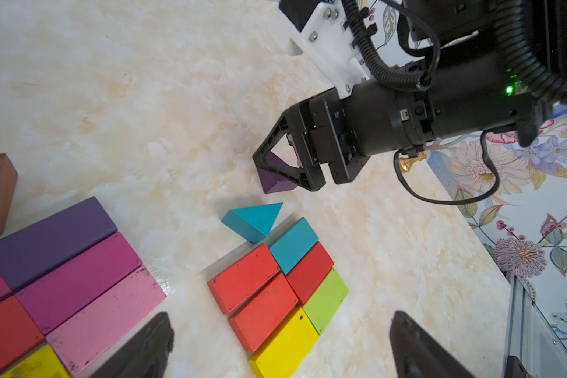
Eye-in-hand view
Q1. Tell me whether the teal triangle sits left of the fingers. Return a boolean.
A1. true

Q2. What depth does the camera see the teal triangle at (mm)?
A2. 232 mm

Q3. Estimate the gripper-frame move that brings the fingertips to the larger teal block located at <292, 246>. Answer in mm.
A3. right by 10 mm, down by 79 mm, forward by 139 mm

